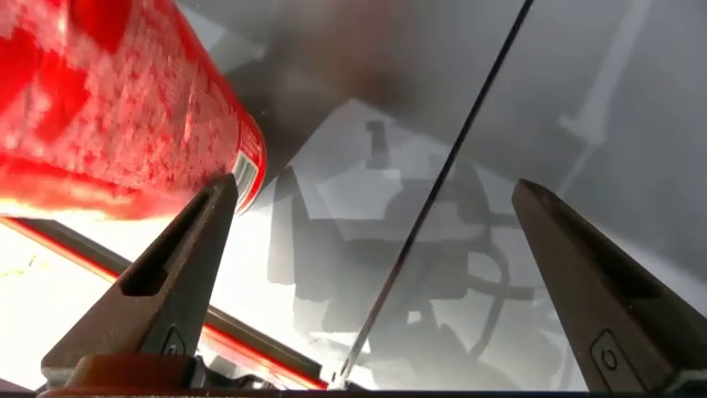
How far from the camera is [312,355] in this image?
0.17m

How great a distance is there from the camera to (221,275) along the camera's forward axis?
17.5 centimetres

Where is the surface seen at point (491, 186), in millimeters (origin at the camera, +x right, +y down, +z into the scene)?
(73, -7, 189)

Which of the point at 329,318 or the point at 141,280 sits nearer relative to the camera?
the point at 141,280

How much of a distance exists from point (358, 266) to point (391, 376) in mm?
53

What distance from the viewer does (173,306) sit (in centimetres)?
7.7

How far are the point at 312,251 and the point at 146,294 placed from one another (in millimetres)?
103

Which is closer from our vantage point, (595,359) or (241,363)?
(595,359)

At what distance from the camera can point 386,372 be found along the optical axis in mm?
169

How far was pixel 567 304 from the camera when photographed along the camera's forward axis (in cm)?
9.4

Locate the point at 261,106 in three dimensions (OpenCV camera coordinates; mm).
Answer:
(-48, -50, 194)

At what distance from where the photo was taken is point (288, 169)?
0.19m

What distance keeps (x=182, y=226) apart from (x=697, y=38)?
0.29 metres

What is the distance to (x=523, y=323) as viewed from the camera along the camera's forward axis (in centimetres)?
17.5

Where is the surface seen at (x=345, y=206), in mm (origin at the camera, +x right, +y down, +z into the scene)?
(-3, 3, 184)

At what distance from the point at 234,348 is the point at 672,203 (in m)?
0.24

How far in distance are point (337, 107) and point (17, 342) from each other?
0.639 ft

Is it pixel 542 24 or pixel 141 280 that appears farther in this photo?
pixel 542 24

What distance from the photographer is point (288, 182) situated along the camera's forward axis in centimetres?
18.6

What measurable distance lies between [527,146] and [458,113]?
41 millimetres

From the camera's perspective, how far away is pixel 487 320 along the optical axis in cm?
17.5
